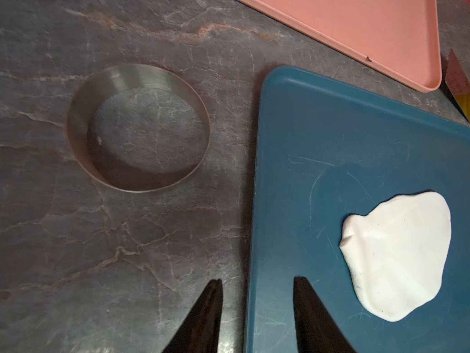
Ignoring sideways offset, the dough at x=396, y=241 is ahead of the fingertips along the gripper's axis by 0.087 m.
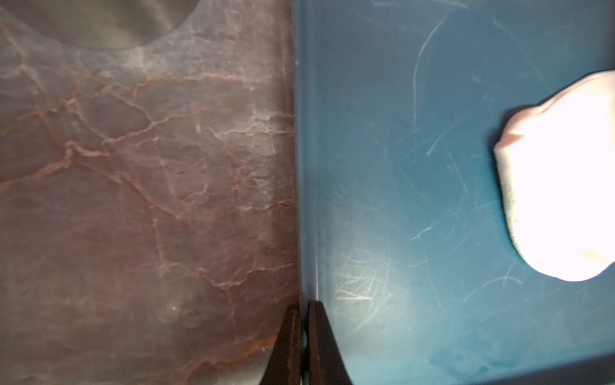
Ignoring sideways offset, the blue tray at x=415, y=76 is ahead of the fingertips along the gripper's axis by 0.046 m.
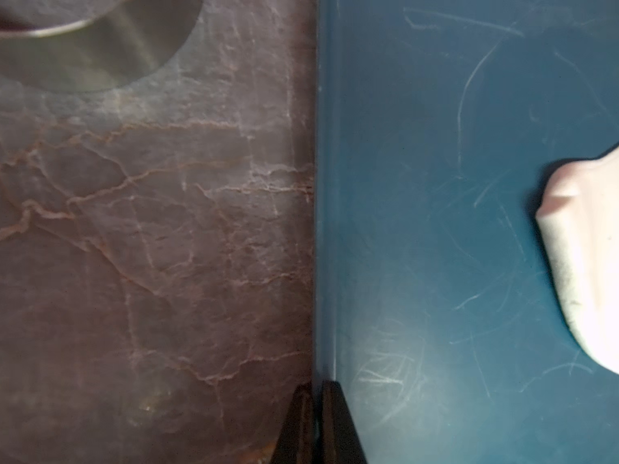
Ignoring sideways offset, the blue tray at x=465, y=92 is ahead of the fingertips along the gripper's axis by 0.051 m.
